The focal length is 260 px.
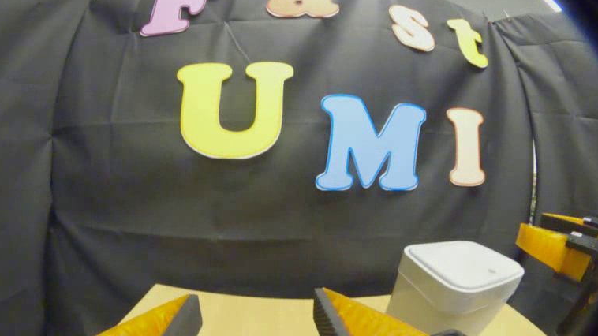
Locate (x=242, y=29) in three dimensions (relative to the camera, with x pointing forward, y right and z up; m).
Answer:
(0.631, -0.143, 0.468)

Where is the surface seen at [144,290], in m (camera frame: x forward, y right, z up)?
(0.603, -0.474, -0.446)

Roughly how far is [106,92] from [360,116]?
761mm

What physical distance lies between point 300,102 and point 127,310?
37.64 inches

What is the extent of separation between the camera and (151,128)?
0.607 meters

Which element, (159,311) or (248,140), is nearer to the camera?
(159,311)

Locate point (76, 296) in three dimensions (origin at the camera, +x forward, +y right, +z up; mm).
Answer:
(546, -804, -549)

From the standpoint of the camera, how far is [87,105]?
56.4cm

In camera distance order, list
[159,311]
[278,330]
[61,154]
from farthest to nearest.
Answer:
[61,154] → [278,330] → [159,311]

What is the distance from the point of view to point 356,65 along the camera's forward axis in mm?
670

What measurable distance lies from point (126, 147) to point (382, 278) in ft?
2.995

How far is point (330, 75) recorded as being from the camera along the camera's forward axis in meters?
0.662

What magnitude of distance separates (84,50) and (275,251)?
1.001 metres

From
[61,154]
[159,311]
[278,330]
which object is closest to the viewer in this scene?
[159,311]

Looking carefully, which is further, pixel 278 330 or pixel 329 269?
pixel 329 269

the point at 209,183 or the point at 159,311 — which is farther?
the point at 209,183

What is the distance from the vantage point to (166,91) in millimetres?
611

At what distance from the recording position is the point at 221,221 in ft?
2.092

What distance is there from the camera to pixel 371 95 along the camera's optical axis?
2.238 ft

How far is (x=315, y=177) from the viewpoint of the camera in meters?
0.665

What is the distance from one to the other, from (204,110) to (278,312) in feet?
2.006

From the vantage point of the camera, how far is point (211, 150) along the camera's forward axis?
0.628 meters

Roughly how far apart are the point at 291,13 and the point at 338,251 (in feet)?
2.669
